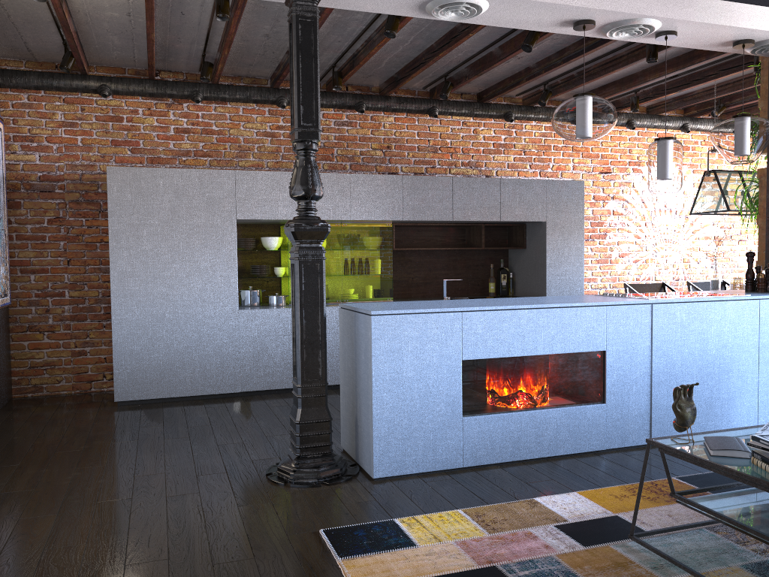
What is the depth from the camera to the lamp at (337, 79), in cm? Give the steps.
Edges: (334, 67), (335, 90)
Physical size across the view ≈ 19.2 cm
Size in pixels = √((335 − 334)² + (90 − 67)²) = 23 px
Focal length ≈ 670 px
Depth = focal length × physical size / size in pixels = 670 × 19.2 / 23 = 559.3 cm
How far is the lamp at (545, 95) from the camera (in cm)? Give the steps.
Edges: (545, 84), (541, 106)
Physical size across the view ≈ 21.1 cm
Size in pixels = √((545 − 541)² + (106 − 84)²) = 22 px
Depth = focal length × physical size / size in pixels = 670 × 21.1 / 22 = 642.6 cm
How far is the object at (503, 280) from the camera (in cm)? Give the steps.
Edges: (503, 259), (502, 297)
Physical size across the view ≈ 38.1 cm
Size in pixels = √((503 − 502)² + (297 − 259)²) = 38 px
Depth = focal length × physical size / size in pixels = 670 × 38.1 / 38 = 671.8 cm
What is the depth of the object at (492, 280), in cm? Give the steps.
Edges: (491, 264), (491, 297)
Physical size across the view ≈ 33.2 cm
Size in pixels = 297 − 264 = 33 px
Depth = focal length × physical size / size in pixels = 670 × 33.2 / 33 = 674.1 cm
